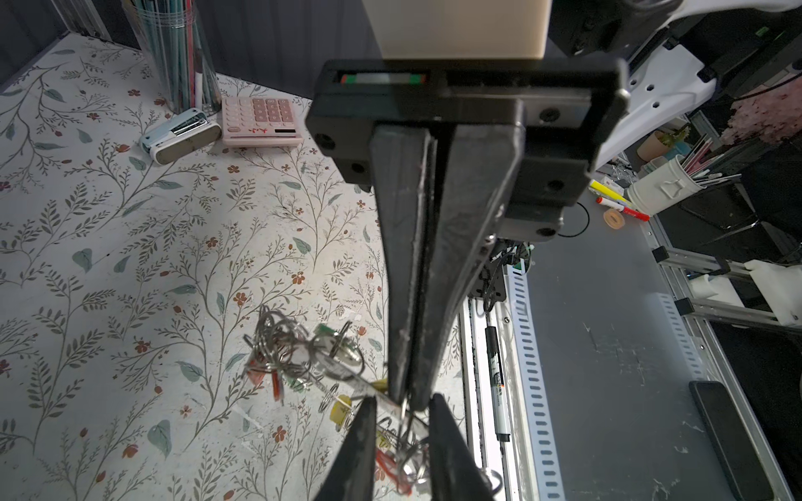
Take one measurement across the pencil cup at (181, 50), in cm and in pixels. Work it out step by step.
Physical size: about 9.0 cm
Opposite edges: (149, 65), (205, 40)
Apparent size = sqrt((205 - 149)^2 + (65 - 40)^2) = 61 px
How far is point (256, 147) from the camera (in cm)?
48.6
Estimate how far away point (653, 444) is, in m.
0.442
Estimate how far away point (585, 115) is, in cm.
8.7
